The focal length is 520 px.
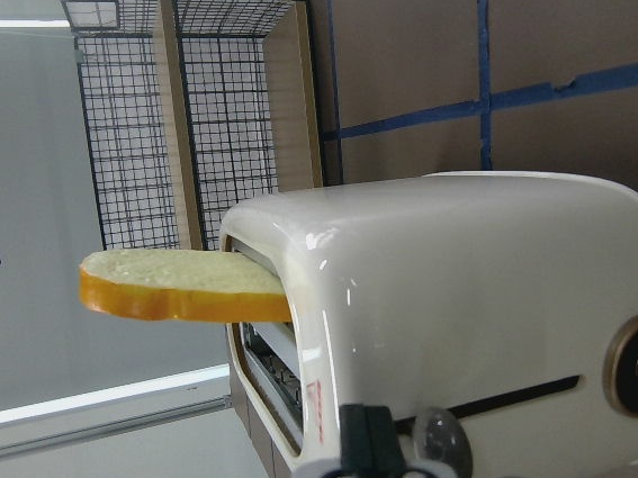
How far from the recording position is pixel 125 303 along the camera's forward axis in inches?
8.29

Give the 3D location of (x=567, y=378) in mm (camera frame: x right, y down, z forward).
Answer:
(88, 50, 182)

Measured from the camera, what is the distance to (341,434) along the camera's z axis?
141 mm

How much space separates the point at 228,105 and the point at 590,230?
1.945ft

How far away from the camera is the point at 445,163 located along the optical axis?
376mm

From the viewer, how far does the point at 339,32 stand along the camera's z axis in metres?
0.52

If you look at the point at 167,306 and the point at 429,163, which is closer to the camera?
the point at 167,306

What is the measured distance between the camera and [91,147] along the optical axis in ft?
2.19

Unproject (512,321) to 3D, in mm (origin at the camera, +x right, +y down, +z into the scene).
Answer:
(66, 28, 175)

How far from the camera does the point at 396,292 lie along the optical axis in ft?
0.55

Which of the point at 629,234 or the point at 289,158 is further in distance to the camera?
the point at 289,158

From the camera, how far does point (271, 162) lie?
743 mm

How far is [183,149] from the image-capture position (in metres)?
0.55

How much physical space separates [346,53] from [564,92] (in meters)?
0.28

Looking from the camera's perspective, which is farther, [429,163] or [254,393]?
[429,163]

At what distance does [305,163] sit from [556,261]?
44.8cm

